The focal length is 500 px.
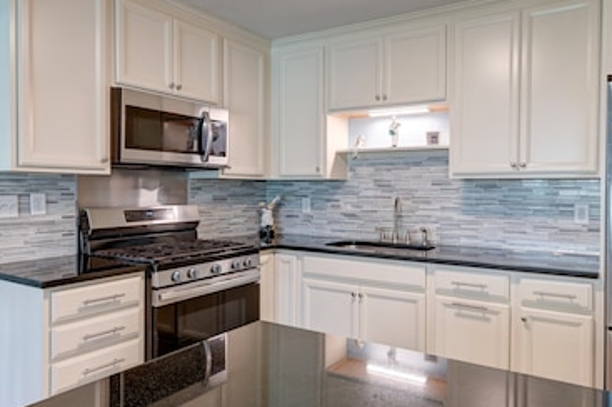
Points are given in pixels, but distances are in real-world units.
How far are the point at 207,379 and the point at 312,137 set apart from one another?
2.62 metres

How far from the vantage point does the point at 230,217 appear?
12.7 ft

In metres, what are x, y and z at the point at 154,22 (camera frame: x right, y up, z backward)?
(-0.85, 1.04, -2.88)

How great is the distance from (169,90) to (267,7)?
0.78m

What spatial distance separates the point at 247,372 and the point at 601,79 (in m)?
2.24

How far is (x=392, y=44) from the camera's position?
3.13 meters

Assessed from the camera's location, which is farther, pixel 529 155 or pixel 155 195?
pixel 155 195

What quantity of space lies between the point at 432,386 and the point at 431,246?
2.31m

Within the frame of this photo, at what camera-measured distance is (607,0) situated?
6.92 feet

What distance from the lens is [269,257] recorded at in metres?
3.36

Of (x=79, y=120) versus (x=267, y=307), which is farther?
(x=267, y=307)

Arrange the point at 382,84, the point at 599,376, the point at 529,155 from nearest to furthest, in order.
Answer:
the point at 599,376, the point at 529,155, the point at 382,84

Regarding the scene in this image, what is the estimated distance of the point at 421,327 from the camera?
9.14 ft

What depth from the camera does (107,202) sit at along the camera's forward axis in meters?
3.06

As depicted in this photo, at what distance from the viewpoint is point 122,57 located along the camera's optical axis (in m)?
2.71

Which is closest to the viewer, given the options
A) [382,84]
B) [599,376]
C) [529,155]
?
[599,376]

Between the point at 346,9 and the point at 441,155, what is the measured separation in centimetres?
114

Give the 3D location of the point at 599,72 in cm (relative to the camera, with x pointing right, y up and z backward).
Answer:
(152, 68, -239)

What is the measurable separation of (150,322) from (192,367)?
150 cm

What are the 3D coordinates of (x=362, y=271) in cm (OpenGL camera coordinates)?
(35, -41, -301)

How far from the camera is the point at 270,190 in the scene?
4.17m

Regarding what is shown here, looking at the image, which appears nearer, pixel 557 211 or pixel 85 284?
pixel 85 284

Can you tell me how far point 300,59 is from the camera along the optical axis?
11.8 ft
